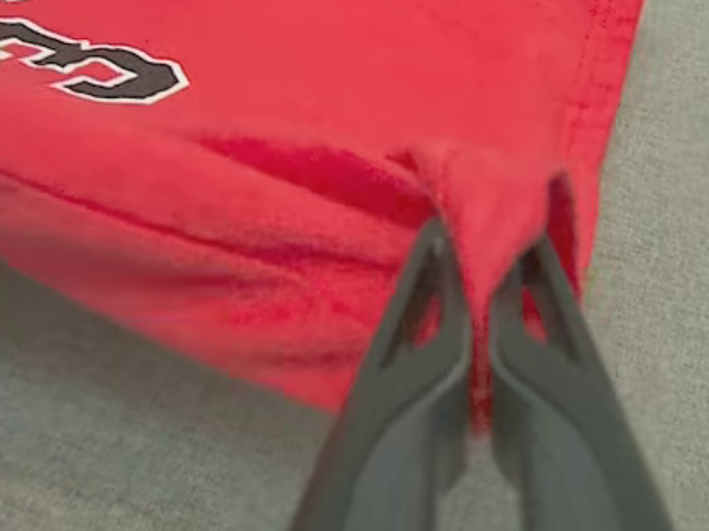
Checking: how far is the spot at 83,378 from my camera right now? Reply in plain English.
Somewhere near 25.5 centimeters.
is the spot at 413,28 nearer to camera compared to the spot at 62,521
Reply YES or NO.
NO
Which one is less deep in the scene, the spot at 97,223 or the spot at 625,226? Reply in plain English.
Pretty sure it's the spot at 97,223.
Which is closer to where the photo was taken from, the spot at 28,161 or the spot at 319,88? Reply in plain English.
That would be the spot at 28,161.
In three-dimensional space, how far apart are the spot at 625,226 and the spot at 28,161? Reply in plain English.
Estimated: 18.4 centimeters.
